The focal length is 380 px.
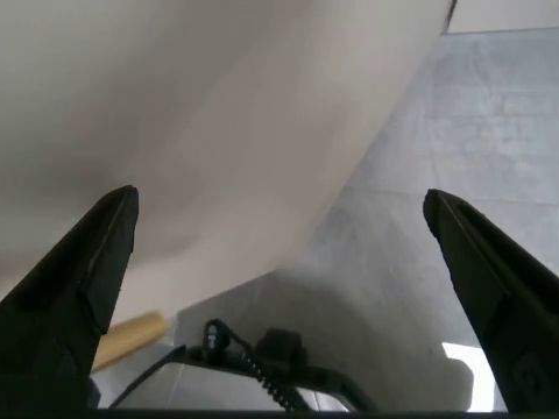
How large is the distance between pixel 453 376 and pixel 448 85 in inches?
17.95

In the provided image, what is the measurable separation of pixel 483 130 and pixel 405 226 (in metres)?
0.19

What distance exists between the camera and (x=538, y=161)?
1.926 feet

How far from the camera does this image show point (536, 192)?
583 mm

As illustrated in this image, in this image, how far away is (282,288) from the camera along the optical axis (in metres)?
0.69

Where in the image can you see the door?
[176,105]

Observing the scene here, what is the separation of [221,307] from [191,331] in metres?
0.08

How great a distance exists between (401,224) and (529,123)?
239mm

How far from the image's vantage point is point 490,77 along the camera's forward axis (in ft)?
2.02

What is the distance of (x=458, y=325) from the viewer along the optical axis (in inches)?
23.54

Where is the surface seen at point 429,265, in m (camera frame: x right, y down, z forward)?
(0.234, 0.089, 0.614)

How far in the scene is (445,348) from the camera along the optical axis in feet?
1.98

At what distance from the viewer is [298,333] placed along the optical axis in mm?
667

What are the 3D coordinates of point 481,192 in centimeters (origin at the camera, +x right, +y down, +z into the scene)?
(30.7, -2.6, 59.9)

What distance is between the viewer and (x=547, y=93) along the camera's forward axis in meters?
0.60
